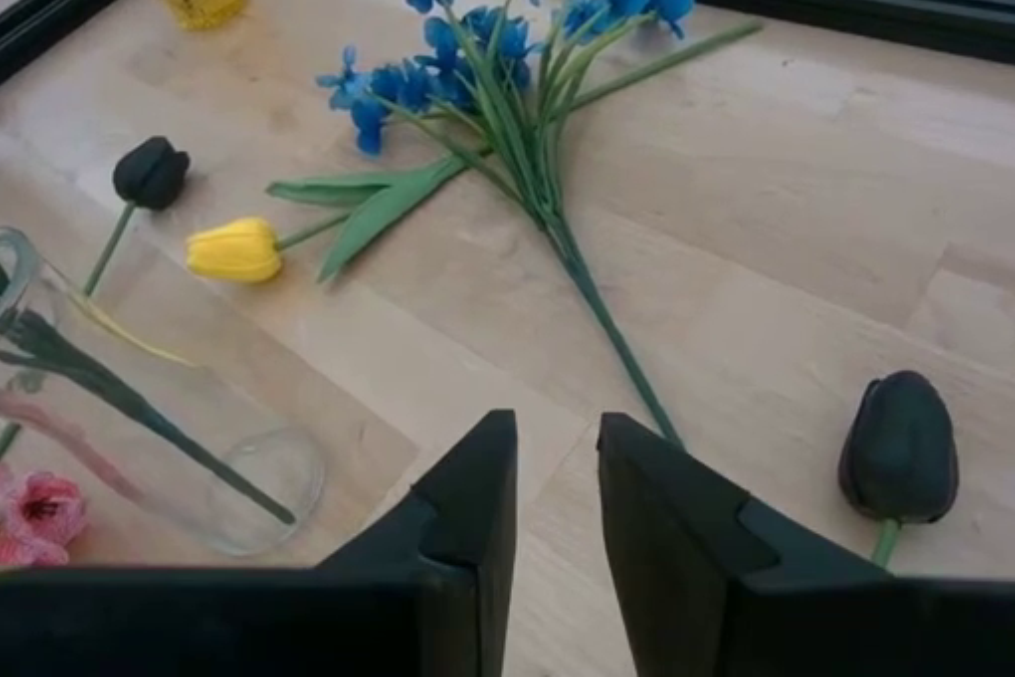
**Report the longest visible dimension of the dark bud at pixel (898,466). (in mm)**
45

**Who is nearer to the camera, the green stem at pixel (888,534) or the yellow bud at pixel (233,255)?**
green stem

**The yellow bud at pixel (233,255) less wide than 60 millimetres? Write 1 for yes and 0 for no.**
1

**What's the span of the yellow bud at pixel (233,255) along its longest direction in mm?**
42

